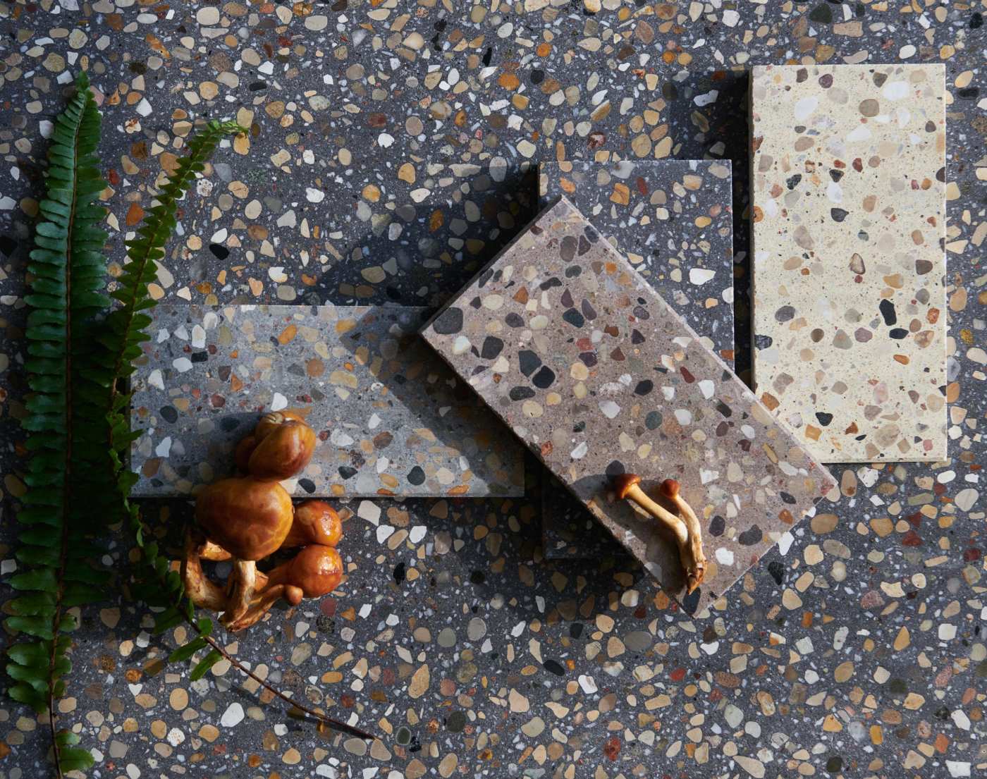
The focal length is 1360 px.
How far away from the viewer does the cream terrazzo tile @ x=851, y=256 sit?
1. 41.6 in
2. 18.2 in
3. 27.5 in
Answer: 3. 27.5 in
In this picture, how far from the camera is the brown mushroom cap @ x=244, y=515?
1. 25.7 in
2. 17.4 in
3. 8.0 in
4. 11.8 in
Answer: 1. 25.7 in
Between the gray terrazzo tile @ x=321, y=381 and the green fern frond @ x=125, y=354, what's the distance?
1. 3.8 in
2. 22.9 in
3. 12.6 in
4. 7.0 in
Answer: 1. 3.8 in
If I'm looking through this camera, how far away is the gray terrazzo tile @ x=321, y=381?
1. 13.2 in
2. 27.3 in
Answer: 2. 27.3 in
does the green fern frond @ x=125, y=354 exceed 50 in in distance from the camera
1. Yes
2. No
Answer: 2. No
